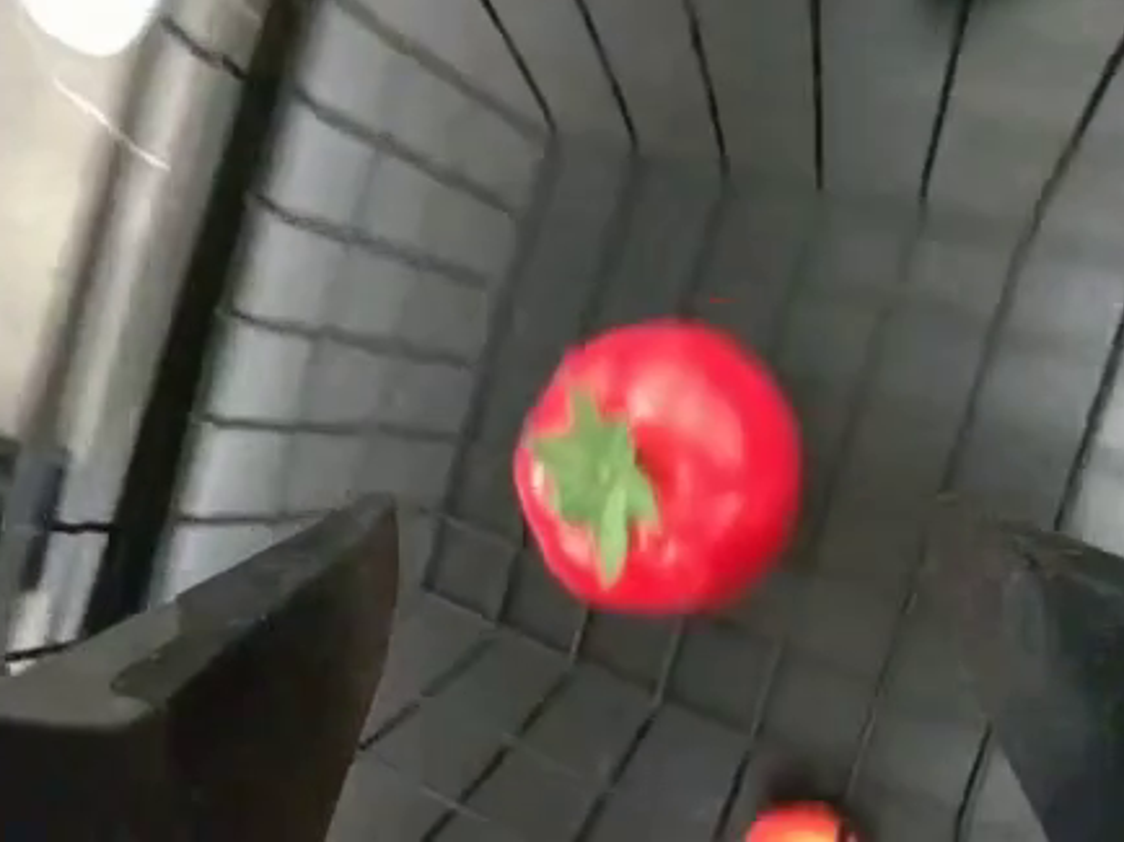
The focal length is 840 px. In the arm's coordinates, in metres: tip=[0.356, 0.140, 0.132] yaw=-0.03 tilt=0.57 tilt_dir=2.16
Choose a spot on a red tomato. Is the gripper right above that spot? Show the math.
Red tomato: at (661, 465)
Spot straight below the gripper: (769, 507)
Error right in the picture ≈ -0.021 m
Error up in the picture ≈ 0.009 m
Picture right, in the arm's axes = (cos(yaw), sin(yaw)) = (cos(-0.03), sin(-0.03)) = (1.000, -0.030)
Picture up, in the arm's axes = (-sin(yaw), cos(yaw)) = (0.030, 1.000)
Move = error right × picture right + error up × picture up = -0.021 × (1.000, -0.030) + 0.009 × (0.030, 1.000) = (-0.021, 0.010) m
Goal = tip + move = (0.356, 0.140) + (-0.021, 0.010) = (0.335, 0.150) m
Distance to move = √((-0.021)² + 0.010²) = 0.023 m
Lined up (within 0.02 m)? 0.023 ≥ 0.02, so no
